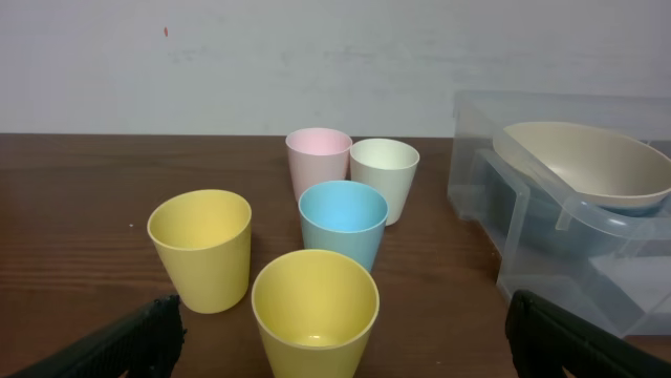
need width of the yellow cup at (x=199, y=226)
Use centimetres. 6.4
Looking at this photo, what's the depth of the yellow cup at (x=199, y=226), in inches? 11.5
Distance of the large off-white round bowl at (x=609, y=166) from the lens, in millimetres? 404
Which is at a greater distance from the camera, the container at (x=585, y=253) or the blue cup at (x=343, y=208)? blue cup
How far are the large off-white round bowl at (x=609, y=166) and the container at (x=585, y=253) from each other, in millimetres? 234
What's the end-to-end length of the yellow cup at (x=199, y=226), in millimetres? 100
